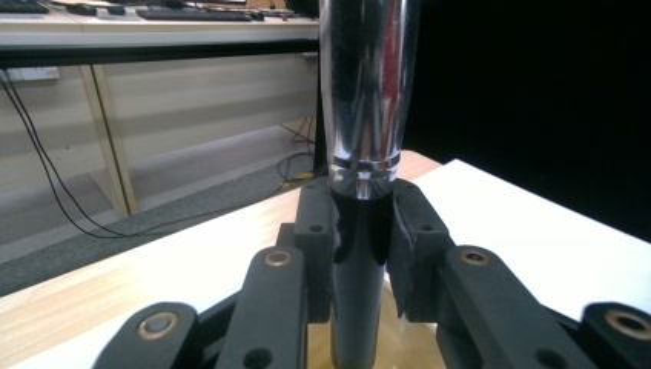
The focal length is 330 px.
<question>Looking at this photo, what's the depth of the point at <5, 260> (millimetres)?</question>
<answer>1132 millimetres</answer>
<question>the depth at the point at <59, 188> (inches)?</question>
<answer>55.0 inches</answer>
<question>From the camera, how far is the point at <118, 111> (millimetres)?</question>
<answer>1173 millimetres</answer>
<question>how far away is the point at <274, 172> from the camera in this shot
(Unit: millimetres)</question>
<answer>1869 millimetres</answer>
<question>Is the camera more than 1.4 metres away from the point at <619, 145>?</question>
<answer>no</answer>
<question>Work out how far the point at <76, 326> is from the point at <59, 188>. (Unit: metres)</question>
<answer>1.456 metres</answer>
